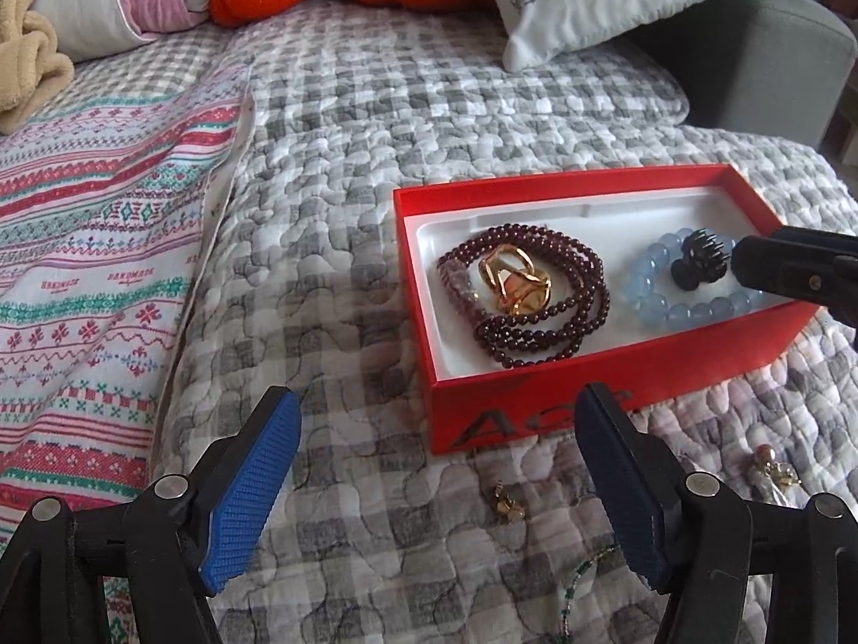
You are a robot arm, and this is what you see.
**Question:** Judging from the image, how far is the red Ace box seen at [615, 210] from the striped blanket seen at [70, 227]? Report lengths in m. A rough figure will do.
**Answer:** Around 0.42 meters, point to point.

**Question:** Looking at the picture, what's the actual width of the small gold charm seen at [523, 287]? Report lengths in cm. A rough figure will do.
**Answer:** 2 centimeters

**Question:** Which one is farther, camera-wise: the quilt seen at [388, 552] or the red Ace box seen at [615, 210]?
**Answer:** The more distant is the red Ace box.

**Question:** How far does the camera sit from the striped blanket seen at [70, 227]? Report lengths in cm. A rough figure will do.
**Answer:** 32 centimeters or so.

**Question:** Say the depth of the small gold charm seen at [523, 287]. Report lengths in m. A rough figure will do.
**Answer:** Its depth is about 0.18 meters.

